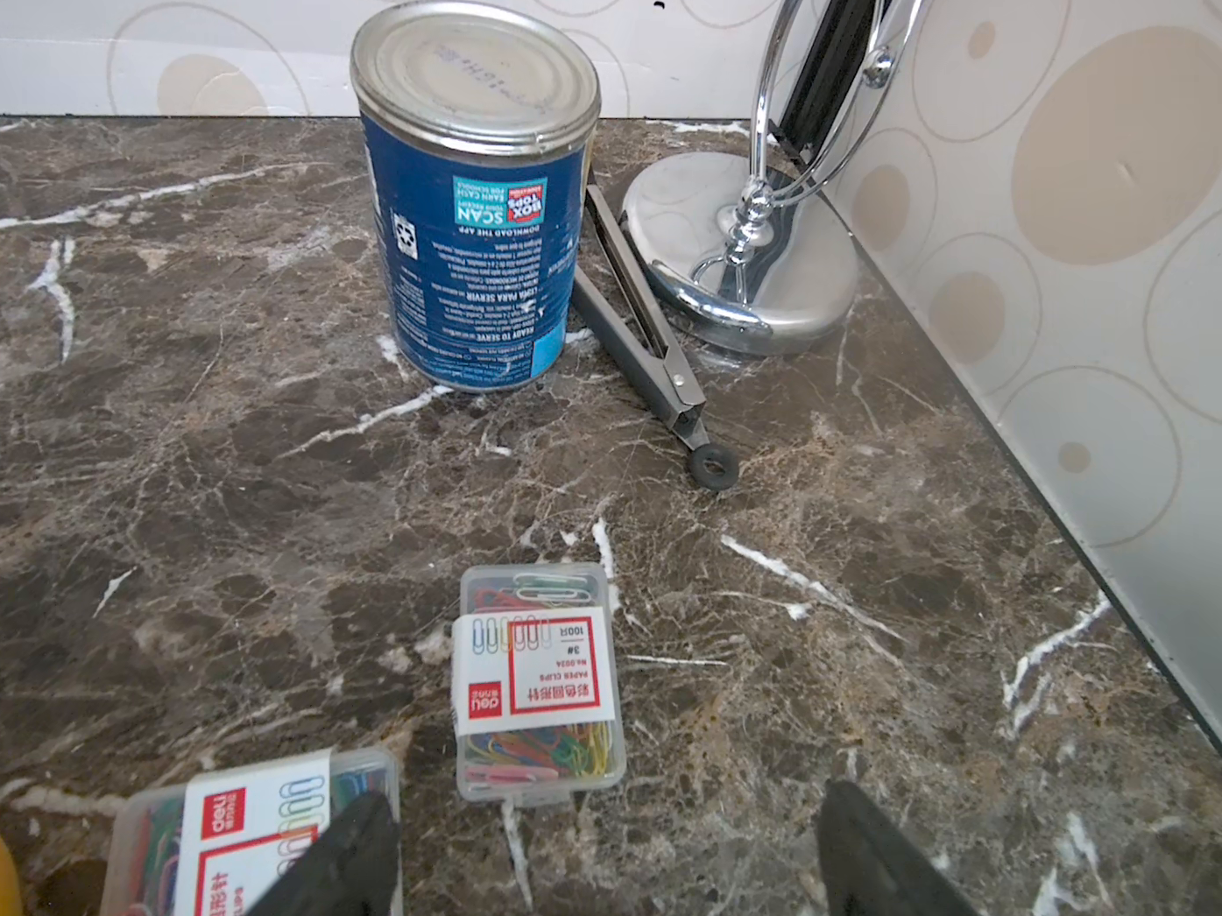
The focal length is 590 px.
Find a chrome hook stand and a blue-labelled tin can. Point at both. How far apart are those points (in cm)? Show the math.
Chrome hook stand: pixel (747, 254), depth ≈ 32.9 cm
Blue-labelled tin can: pixel (473, 82), depth ≈ 19.8 cm
Offset across the image ≈ 12.3 cm
Depth offset = 32.9 - 19.8 = 13.1 cm
Distance = √(offset across the image² + depth offset²) = √(12.3² + 13.1²) = 18.0 cm
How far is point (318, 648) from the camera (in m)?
0.205
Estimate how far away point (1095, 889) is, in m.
0.214
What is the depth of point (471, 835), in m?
0.186
